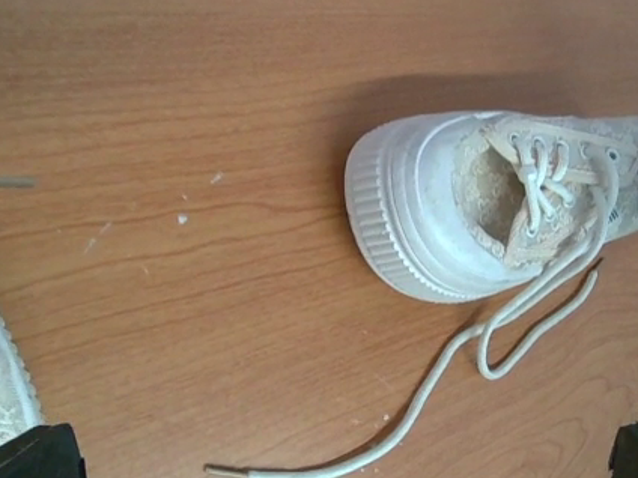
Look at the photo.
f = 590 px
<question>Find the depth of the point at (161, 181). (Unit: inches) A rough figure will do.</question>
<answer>10 in or so.</answer>
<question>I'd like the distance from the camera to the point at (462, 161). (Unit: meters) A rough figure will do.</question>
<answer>Around 0.28 m.</answer>
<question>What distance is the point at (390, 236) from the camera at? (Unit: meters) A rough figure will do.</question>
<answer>It's about 0.26 m away.</answer>
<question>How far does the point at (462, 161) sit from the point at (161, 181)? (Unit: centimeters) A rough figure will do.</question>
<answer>Just about 14 cm.</answer>
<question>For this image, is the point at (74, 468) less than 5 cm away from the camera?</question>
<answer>no</answer>
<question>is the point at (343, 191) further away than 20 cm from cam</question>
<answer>yes</answer>
